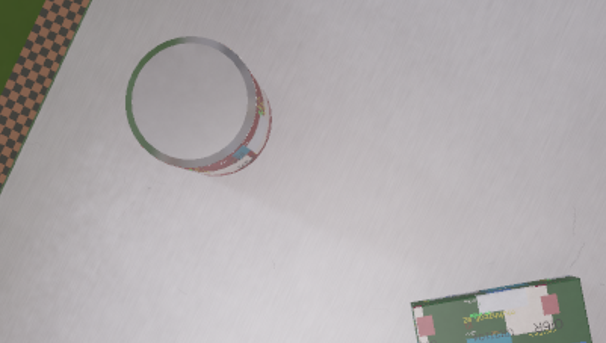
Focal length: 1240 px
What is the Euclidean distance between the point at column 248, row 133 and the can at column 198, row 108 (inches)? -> About 1.1 inches.
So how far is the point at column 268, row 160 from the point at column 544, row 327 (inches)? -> I get 7.3 inches.
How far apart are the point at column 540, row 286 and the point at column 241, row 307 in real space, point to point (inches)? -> My estimate is 6.8 inches.
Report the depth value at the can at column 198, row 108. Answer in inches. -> Around 24.1 inches.
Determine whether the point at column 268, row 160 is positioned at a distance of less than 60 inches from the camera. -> Yes
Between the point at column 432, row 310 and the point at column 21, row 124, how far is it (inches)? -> Best guess: 38.2 inches.
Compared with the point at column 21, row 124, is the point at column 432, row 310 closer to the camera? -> Yes
